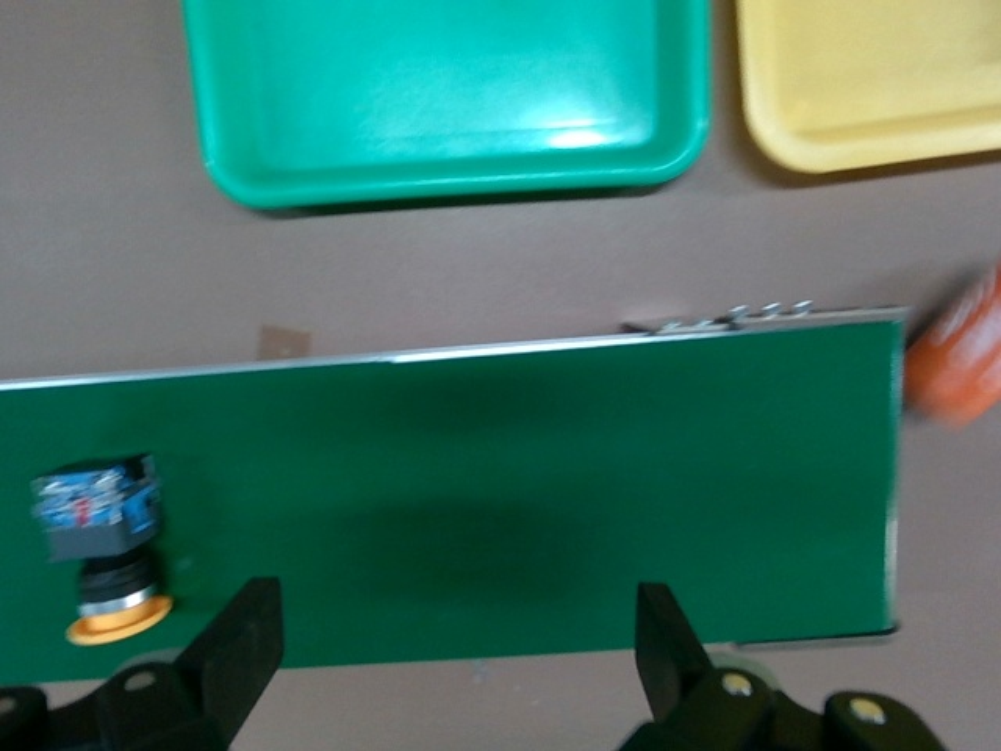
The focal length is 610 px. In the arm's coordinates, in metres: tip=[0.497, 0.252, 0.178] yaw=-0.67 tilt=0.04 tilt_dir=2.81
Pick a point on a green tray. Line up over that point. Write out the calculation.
Green tray: at (332, 100)
Spot straight below the gripper: (486, 477)
Gap right in the image ≈ -0.082 m
Gap up in the image ≈ 0.185 m
Image right, in the arm's axes = (cos(yaw), sin(yaw)) = (cos(-0.67), sin(-0.67)) = (0.784, -0.621)
Image up, in the arm's axes = (-sin(yaw), cos(yaw)) = (0.621, 0.784)
Move = gap right · image right + gap up · image up = -0.082 · (0.784, -0.621) + 0.185 · (0.621, 0.784) = (0.051, 0.196) m
New position = tip + move = (0.497, 0.252) + (0.051, 0.196) = (0.548, 0.448) m
Length of the move = √(0.051² + 0.196²) = 0.203 m
Lined up before the move (within 0.02 m)? 0.203 ≥ 0.02, so no
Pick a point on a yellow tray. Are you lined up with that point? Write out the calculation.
Yellow tray: at (853, 82)
Spot straight below the gripper: (486, 477)
Gap right in the image ≈ 0.189 m
Gap up in the image ≈ 0.190 m
Image right, in the arm's axes = (cos(yaw), sin(yaw)) = (cos(-0.67), sin(-0.67)) = (0.784, -0.621)
Image up, in the arm's axes = (-sin(yaw), cos(yaw)) = (0.621, 0.784)
Move = gap right · image right + gap up · image up = 0.189 · (0.784, -0.621) + 0.190 · (0.621, 0.784) = (0.266, 0.032) m
New position = tip + move = (0.497, 0.252) + (0.266, 0.032) = (0.763, 0.284) m
Length of the move = √(0.266² + 0.032²) = 0.268 m
Lined up (within 0.02 m)? 0.268 ≥ 0.02, so no
